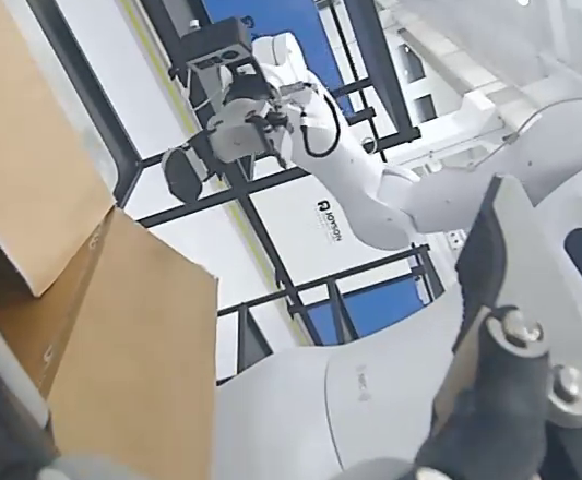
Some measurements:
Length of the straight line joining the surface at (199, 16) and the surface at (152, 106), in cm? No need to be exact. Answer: approximately 176 cm
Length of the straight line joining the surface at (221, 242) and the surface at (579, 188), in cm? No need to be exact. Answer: approximately 265 cm
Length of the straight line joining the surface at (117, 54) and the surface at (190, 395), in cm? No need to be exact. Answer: approximately 252 cm
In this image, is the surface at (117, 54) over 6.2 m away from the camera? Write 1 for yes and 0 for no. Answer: 0
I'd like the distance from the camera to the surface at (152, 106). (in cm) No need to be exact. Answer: approximately 279 cm
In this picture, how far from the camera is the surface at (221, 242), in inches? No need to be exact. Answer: approximately 119 in
